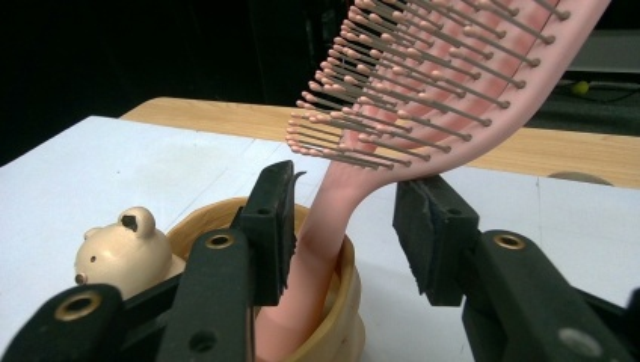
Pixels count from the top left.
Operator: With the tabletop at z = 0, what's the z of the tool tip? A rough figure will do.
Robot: 8 cm
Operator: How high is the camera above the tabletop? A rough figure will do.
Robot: 16 cm
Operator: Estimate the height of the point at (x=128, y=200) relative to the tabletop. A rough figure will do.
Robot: 0 cm
